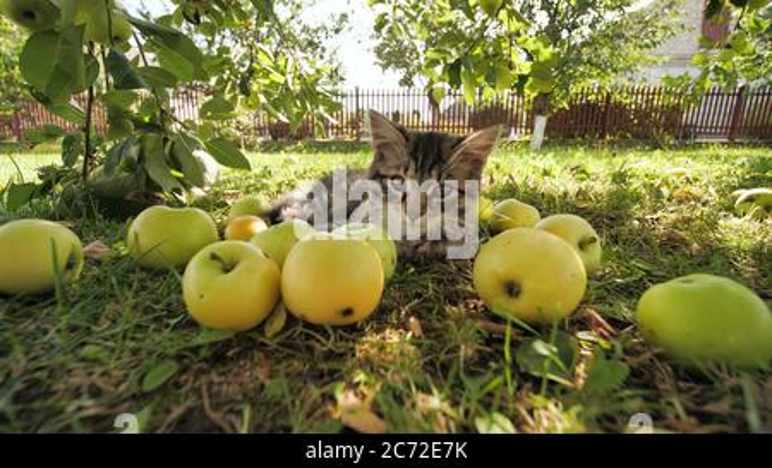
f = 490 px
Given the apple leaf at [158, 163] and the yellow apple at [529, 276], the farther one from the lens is the apple leaf.
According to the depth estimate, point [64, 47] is 30.5 cm from the camera.
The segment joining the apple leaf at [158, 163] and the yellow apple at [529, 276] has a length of 33.2 cm.
